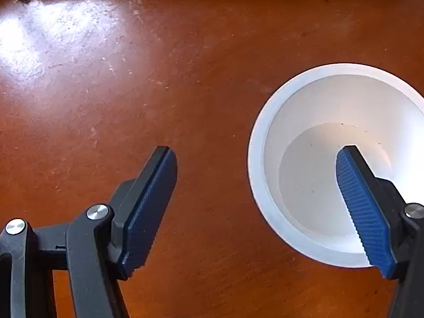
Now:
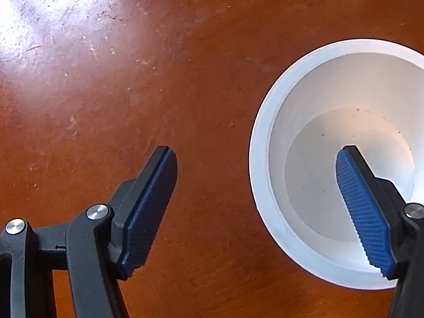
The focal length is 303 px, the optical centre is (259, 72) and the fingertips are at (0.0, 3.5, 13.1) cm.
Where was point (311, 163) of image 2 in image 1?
[301, 168]
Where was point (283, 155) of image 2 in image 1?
[277, 160]
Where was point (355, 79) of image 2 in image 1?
[340, 98]
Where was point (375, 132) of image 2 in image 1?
[358, 143]
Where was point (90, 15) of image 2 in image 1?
[109, 39]
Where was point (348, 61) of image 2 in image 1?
[334, 81]
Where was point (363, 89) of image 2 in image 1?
[347, 106]
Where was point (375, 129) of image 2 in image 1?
[358, 141]
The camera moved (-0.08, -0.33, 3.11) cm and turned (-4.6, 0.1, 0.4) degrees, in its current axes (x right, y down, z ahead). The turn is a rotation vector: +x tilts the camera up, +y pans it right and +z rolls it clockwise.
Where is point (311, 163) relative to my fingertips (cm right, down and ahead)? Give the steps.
In image 1: (301, 168)
Lens distortion: small
Corrected for the turn = (301, 168) rotated by (4.6, -0.1, -0.4) degrees = (300, 142)
Disparity in y = 142 - 163 = -21 px
Pixels from centre = 142 - 72 = 70 px
Depth = (focal length * move down - pixels from centre * move ahead) / disparity = (303 * (-0.33) - 70 * 3.11) / (-21) = (-99.99 - 217.7) / (-21) = -317.69 / (-21) = 15.1 cm
Right of the camera ~ 2.7 cm
Down from the camera ~ 4.7 cm
From the fingertips = (right, down, depth) - fingertips = (2.7, 4.7, 15.1) - (0.0, 3.5, 13.1) = (2.7, 1.2, 2.0) cm
Between the fingers? no
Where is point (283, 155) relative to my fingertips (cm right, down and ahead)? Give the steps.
In image 1: (277, 160)
Lens distortion: small
Corrected for the turn = (277, 160) rotated by (4.6, -0.1, -0.4) degrees = (277, 134)
Disparity in y = 134 - 155 = -21 px
Pixels from centre = 134 - 72 = 62 px
Depth = (focal length * move down - pixels from centre * move ahead) / disparity = (303 * (-0.33) - 62 * 3.11) / (-21) = (-99.99 - 192.82) / (-21) = -292.81 / (-21) = 13.9 cm
Right of the camera = (x - centre x) * depth / focal length = (283 - 259) * 13.9 / 303 = 1.1 cm
Down from the camera = (y - centre y) * depth / focal length = (155 - 72) * 13.9 / 303 = 3.8 cm
From the fingertips = (right, down, depth) - fingertips = (1.1, 3.8, 13.9) - (0.0, 3.5, 13.1) = (1.1, 0.3, 0.8) cm
Between the fingers? maybe
